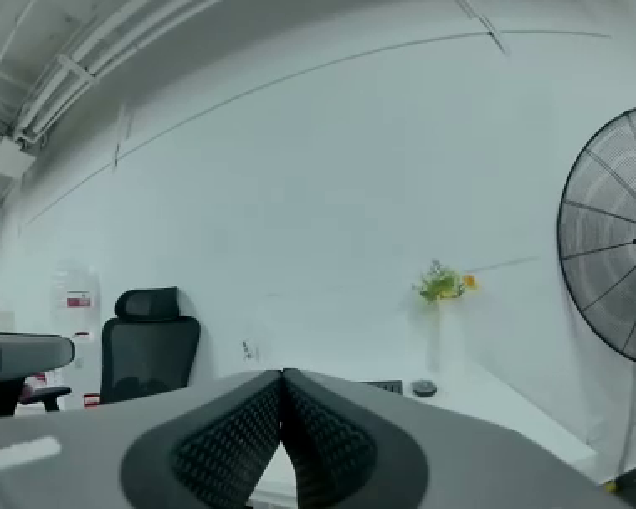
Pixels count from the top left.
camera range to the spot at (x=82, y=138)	174cm.
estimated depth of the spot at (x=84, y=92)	133cm.
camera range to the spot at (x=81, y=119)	186cm.
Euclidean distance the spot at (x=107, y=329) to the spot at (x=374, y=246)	127cm.
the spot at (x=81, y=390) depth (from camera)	102cm.
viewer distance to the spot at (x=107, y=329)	96cm.
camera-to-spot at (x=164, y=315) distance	101cm.
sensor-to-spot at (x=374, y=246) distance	91cm.
